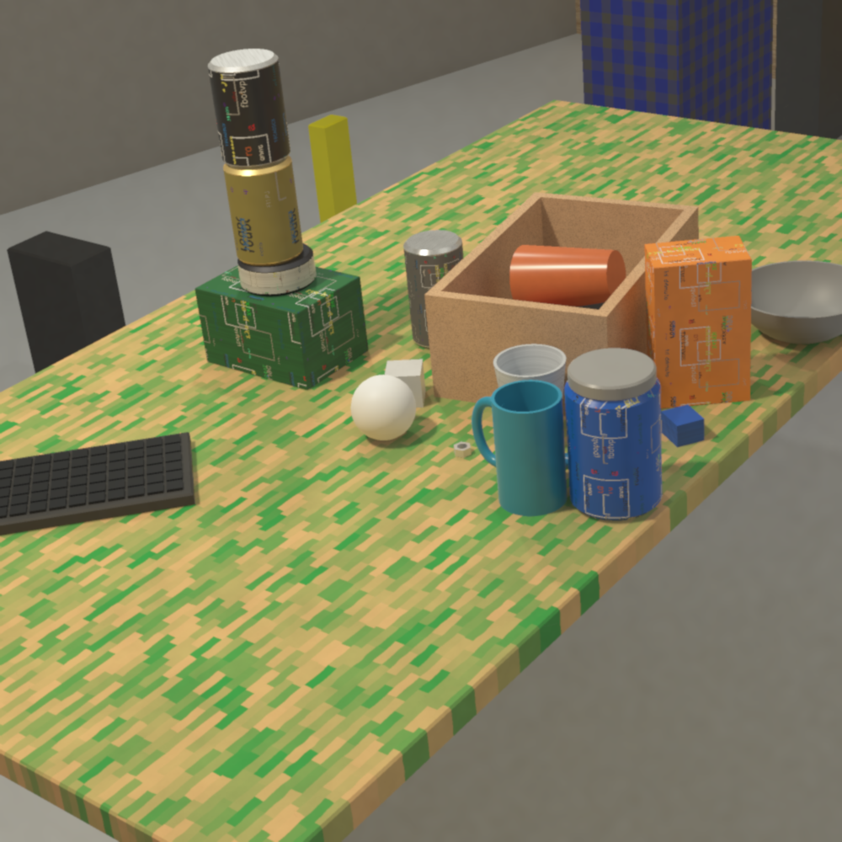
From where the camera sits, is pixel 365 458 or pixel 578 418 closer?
pixel 578 418

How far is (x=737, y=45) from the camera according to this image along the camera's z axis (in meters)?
3.100

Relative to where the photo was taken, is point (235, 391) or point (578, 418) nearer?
point (578, 418)

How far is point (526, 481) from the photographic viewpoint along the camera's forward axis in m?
1.459

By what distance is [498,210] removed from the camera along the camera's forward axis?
216.4 centimetres

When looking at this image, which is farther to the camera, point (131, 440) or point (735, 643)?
point (735, 643)

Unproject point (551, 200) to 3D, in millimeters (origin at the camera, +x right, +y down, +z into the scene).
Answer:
(153, -258, 1857)

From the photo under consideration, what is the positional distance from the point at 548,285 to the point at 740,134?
2.591 ft

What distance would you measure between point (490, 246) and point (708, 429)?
0.333m

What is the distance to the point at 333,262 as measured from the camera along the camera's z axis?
2054 millimetres

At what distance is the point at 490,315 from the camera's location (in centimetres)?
162.2

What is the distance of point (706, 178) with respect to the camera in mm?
2201

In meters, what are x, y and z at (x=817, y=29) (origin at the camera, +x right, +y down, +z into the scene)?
(1.101, -1.090, 4.409)

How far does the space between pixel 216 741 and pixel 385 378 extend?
0.489 meters

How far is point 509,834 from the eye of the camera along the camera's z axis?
2.272m

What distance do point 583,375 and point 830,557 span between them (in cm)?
153.2

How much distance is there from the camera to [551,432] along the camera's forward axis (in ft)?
4.731
